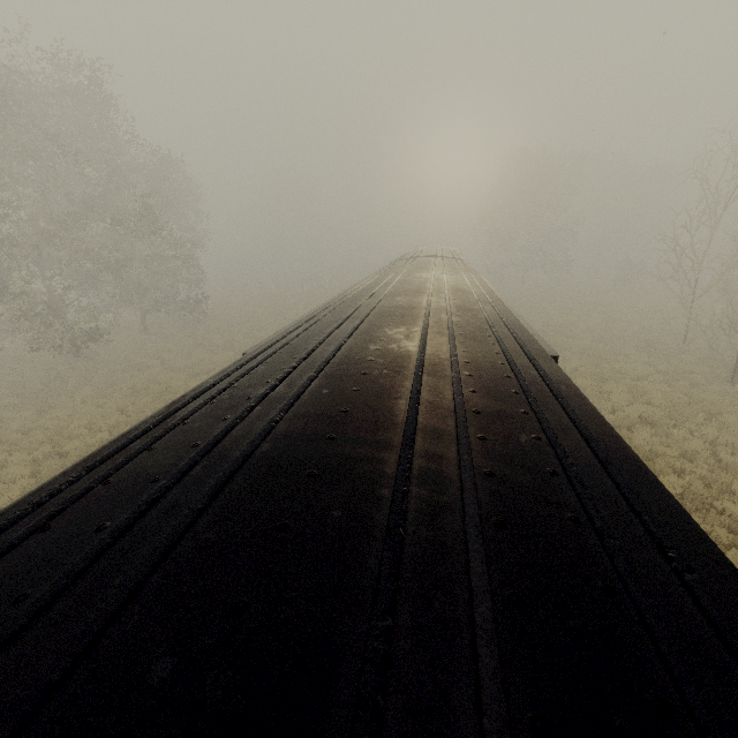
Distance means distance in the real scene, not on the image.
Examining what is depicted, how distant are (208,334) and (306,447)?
27.8m

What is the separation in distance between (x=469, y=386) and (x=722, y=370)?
19.3m

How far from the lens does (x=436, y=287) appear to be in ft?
24.6

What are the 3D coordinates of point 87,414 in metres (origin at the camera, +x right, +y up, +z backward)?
(-11.85, -1.92, -15.52)

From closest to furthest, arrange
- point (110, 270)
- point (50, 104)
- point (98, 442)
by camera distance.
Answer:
point (98, 442), point (50, 104), point (110, 270)

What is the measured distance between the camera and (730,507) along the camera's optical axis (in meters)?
8.36

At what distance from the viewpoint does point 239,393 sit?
2.99 metres

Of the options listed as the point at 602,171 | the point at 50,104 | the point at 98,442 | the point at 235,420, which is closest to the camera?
the point at 235,420

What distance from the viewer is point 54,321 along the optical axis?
18.8m

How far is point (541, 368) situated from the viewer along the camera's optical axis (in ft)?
11.0

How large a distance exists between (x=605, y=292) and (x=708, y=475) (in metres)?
31.3

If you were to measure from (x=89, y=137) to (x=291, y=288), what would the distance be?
29.1m

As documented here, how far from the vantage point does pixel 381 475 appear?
5.69 feet

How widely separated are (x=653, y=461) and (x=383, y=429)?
12061 mm

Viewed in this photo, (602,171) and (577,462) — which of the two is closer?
(577,462)

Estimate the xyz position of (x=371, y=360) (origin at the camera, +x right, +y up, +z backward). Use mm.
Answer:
(26, 77, -3277)

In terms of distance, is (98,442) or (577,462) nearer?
(577,462)

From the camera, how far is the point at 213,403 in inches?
115

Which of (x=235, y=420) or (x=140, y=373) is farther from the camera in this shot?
(x=140, y=373)

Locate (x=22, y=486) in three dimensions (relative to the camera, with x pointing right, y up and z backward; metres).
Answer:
(-10.34, -3.49, -11.01)

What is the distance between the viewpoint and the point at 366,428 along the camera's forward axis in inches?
84.7

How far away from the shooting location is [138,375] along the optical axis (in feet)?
65.3
